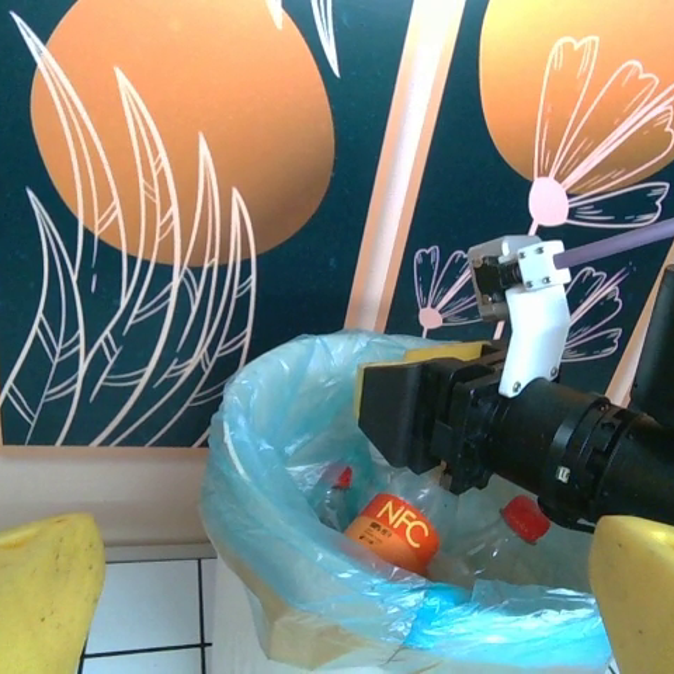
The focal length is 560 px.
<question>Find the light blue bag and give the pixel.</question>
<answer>(242, 478)</answer>
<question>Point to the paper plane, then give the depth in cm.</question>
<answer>I don't see the paper plane anywhere in the frame.</answer>
